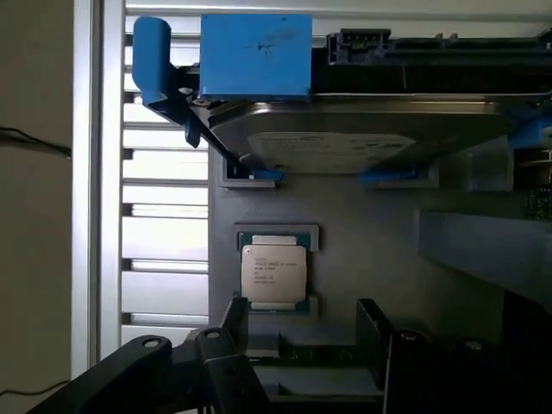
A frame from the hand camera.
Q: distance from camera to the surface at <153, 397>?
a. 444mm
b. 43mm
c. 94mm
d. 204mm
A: c
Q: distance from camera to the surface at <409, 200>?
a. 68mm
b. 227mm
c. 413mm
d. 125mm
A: b
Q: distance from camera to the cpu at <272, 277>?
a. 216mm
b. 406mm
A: a
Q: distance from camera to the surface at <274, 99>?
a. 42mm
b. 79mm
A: b
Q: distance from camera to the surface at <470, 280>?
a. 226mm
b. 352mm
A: a
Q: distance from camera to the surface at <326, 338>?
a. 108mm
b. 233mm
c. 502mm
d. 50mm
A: b
